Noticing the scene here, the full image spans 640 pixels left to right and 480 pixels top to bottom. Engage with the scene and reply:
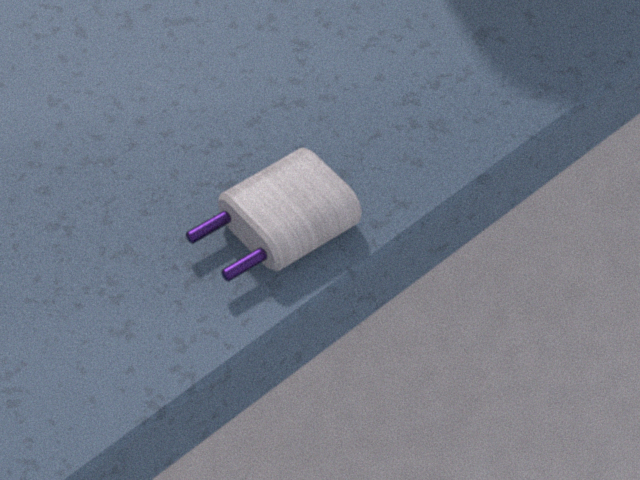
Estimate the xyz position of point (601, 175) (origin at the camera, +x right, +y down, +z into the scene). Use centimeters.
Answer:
(22.2, -5.1, 153.5)

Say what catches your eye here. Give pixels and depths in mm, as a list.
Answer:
- charger (283,212): 601 mm

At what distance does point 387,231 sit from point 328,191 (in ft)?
0.080

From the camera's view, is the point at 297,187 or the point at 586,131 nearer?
the point at 297,187

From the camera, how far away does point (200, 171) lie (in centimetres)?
63.3

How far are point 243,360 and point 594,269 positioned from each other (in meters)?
0.917

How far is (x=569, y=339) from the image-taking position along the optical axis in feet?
4.701

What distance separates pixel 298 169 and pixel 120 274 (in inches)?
2.55

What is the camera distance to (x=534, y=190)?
66.2 centimetres

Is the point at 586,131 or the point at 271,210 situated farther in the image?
the point at 586,131

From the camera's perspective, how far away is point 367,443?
137.7 cm

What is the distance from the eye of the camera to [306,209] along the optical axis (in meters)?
0.602

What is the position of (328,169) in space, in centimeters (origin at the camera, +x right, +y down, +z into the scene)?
(0.3, -2.2, 61.2)

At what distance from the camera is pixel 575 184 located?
60.21 inches

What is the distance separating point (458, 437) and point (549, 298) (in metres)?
0.144

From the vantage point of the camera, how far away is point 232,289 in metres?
0.602

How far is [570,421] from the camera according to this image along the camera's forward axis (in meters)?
1.386
